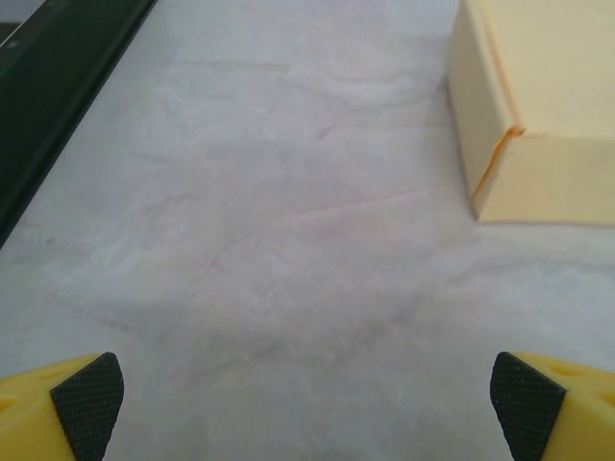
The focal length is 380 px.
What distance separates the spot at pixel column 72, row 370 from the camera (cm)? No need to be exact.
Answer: The spot at pixel column 72, row 370 sits about 8 cm away.
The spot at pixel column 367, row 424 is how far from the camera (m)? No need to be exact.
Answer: The camera is 0.12 m from the spot at pixel column 367, row 424.
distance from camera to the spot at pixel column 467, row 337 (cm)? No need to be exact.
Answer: Close to 13 cm.
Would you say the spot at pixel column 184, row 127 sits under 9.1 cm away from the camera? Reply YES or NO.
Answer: NO
